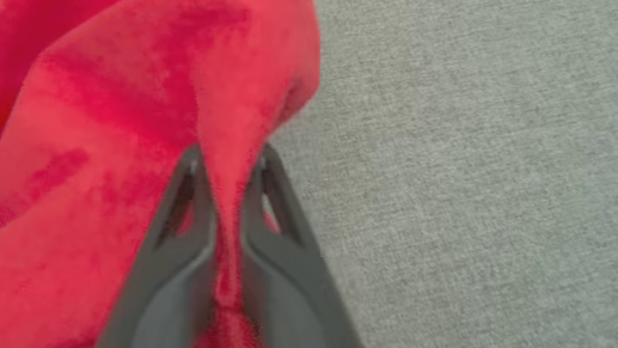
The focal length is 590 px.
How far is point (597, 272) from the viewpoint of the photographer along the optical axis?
18.5cm

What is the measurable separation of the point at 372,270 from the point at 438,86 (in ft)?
0.219

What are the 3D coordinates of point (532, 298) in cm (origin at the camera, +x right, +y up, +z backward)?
(6.1, -3.4, -18.0)

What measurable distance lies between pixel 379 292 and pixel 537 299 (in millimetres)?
43

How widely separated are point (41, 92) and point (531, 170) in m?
0.146

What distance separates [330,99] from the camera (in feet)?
0.650

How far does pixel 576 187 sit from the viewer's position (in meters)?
0.195

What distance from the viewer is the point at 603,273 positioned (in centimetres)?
18.5

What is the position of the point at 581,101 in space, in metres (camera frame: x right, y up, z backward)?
(0.087, 0.024, -0.206)

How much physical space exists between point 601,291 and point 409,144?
0.065 m

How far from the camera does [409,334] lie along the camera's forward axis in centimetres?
17.3

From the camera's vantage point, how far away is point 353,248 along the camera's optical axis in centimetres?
18.0

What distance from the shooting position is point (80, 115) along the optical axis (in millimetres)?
122

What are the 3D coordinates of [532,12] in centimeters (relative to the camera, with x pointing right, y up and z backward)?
(7.8, 5.7, -21.9)

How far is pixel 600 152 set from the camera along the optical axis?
0.656 ft

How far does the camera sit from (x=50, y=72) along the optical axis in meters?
0.121
